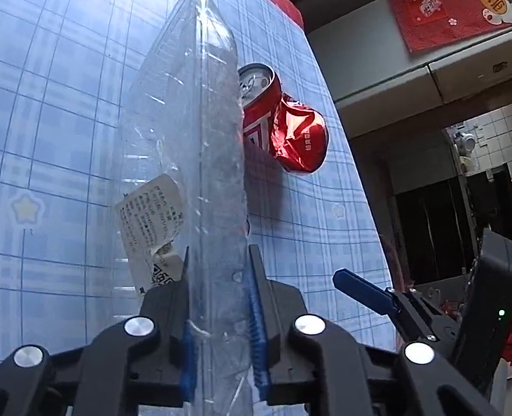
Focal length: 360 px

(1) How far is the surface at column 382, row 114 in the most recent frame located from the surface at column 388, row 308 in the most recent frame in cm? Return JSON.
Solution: {"answer_cm": 165.3}
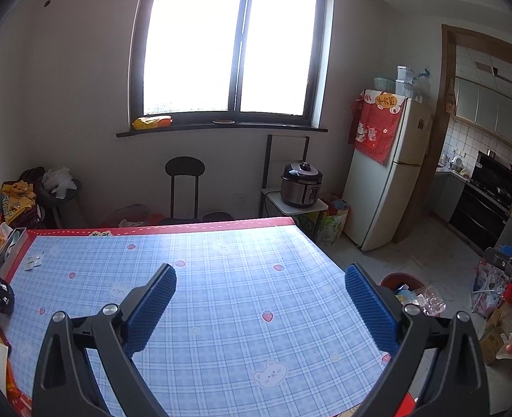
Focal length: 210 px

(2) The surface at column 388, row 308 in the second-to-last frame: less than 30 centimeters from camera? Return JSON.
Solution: {"answer": true}
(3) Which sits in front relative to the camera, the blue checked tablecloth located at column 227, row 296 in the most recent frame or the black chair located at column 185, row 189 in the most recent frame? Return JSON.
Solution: {"answer": "blue checked tablecloth"}
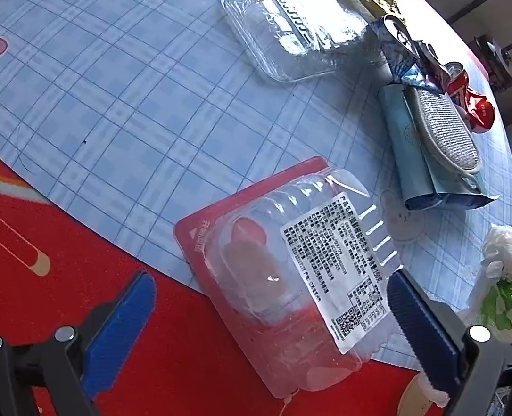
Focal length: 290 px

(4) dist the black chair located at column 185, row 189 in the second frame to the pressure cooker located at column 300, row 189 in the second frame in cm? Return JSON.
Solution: {"answer_cm": 79.4}
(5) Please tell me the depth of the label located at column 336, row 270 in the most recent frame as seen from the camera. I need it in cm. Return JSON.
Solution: {"answer_cm": 15.0}
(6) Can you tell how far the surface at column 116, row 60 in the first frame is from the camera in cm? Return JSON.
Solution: {"answer_cm": 20.1}
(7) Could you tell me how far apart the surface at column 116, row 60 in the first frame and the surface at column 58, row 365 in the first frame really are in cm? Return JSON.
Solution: {"answer_cm": 19.3}
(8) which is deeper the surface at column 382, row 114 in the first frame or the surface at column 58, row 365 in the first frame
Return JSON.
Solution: {"answer": "surface at column 382, row 114 in the first frame"}
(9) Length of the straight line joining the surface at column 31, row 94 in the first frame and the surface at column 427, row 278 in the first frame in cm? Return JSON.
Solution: {"answer_cm": 351.1}
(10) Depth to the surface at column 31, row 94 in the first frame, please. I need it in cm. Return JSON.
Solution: {"answer_cm": 15.1}
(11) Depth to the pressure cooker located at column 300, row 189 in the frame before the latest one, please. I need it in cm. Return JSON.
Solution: {"answer_cm": 136.2}
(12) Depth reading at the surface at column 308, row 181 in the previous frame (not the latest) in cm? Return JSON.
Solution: {"answer_cm": 133.0}
